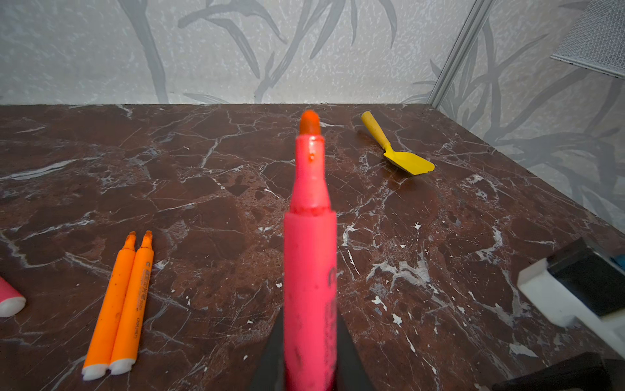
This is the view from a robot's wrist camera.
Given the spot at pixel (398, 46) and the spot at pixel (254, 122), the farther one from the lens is the spot at pixel (398, 46).
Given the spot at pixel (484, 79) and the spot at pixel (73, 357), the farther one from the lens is the spot at pixel (484, 79).
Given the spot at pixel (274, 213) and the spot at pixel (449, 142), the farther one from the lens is the spot at pixel (449, 142).
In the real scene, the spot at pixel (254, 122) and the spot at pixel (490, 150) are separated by 22.8 in, point to point.
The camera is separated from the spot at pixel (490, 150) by 21.8 in.
